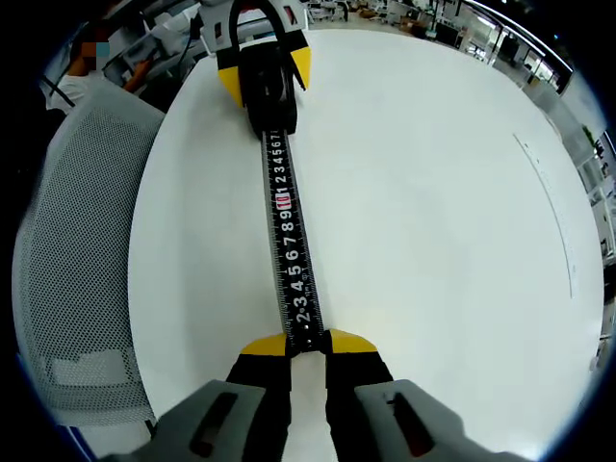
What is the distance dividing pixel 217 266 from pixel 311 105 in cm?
19.1

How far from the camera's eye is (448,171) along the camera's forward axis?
0.158 metres

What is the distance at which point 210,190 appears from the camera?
0.166m

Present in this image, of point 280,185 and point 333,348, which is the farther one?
point 280,185

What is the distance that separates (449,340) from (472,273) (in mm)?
58

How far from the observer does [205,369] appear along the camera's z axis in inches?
4.69

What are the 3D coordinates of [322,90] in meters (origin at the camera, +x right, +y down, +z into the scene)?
(0.015, -0.179, 0.202)

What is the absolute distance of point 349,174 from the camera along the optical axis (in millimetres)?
161

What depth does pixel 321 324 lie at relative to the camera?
116 mm

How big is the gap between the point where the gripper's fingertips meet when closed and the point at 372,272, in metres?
0.055

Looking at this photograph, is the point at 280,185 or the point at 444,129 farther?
the point at 444,129

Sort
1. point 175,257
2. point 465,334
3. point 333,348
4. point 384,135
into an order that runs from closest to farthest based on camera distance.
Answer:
point 333,348 → point 465,334 → point 175,257 → point 384,135

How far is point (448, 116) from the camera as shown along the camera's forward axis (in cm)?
18.5

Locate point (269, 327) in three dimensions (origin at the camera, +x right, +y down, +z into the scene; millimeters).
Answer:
(-29, 62, 129)

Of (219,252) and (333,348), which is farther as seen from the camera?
(219,252)

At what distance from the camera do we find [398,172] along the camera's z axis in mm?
160

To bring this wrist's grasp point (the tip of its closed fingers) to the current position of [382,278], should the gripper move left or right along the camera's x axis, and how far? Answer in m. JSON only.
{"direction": "right", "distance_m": 0.046}

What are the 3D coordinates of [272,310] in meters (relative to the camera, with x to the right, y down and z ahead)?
(-0.026, 0.050, 0.132)

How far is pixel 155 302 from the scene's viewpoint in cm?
13.7

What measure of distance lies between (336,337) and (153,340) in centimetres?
16.4

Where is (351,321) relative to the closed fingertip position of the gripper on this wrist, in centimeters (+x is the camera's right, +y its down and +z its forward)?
(2.4, -0.5, 0.2)

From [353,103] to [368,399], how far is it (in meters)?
0.251

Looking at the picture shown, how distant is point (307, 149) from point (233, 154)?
0.238ft

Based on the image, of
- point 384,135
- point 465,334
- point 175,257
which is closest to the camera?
point 465,334

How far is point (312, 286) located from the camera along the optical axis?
0.125m

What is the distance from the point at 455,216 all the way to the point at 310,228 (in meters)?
0.127

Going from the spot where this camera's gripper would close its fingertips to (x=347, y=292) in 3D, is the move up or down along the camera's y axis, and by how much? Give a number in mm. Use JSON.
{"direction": "up", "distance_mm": 25}
